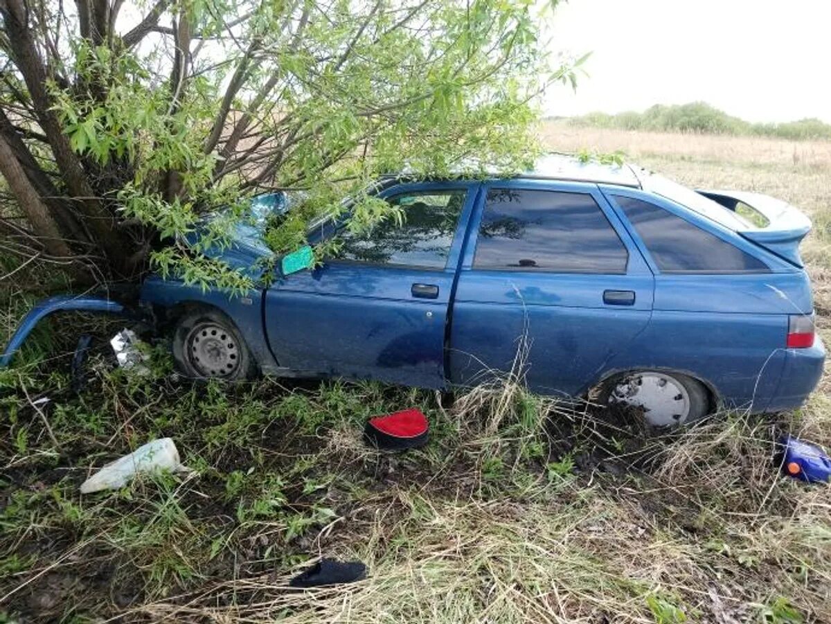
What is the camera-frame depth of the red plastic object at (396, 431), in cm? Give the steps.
Edges: (366, 436), (429, 424)
Actual span parallel to the image plane ≈ 33.6 cm
Span in the image = sqrt((429 - 366)^2 + (436 - 424)^2) = 64 px
Focal length ≈ 570 px
Depth = focal length * actual span / span in the image = 570 * 33.6 / 64 = 299.2 cm
